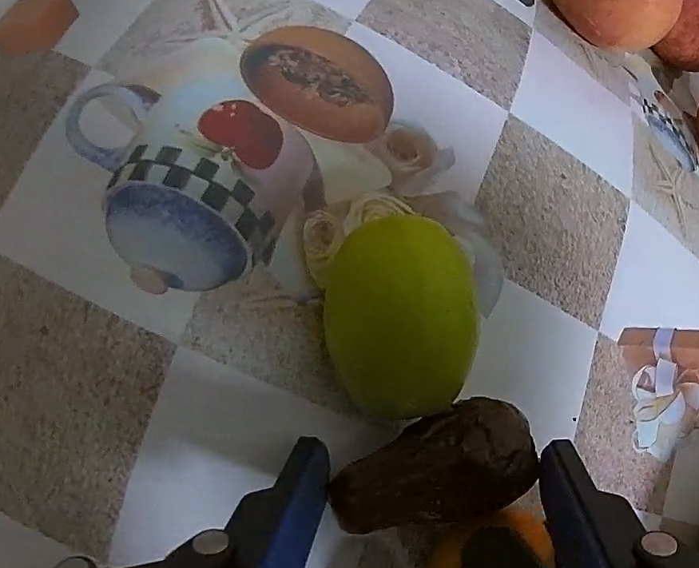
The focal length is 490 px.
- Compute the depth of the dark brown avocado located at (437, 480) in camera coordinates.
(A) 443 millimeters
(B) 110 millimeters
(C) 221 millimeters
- B
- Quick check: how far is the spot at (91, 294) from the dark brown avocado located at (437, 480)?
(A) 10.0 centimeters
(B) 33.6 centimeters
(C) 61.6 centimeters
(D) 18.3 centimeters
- A
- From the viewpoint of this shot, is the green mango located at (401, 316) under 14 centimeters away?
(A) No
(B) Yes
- B
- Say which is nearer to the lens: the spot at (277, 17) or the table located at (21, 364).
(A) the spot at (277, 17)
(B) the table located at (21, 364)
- B
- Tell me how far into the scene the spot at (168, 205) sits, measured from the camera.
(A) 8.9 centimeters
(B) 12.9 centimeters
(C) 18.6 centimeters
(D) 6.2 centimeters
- B
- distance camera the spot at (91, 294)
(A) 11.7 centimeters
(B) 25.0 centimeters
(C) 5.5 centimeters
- A
